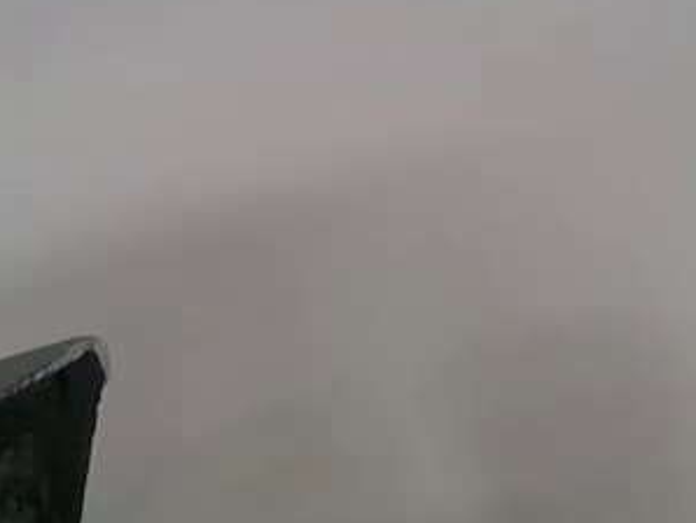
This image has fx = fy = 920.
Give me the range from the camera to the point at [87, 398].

9.5 cm.

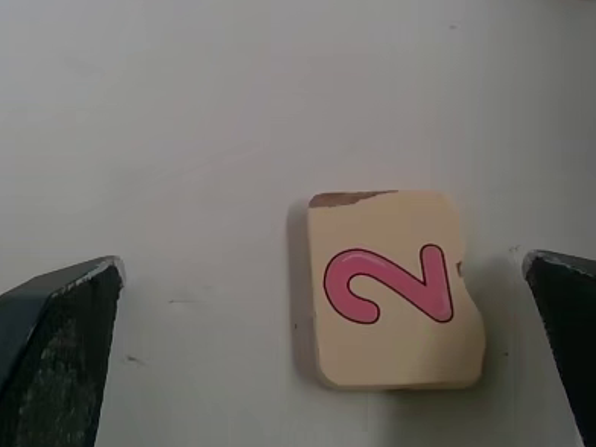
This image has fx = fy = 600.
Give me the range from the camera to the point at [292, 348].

10.5 cm.

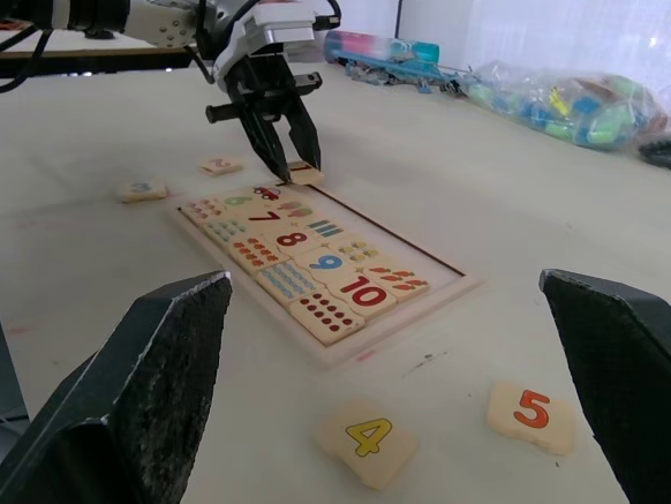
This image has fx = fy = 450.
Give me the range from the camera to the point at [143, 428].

6.1 cm.

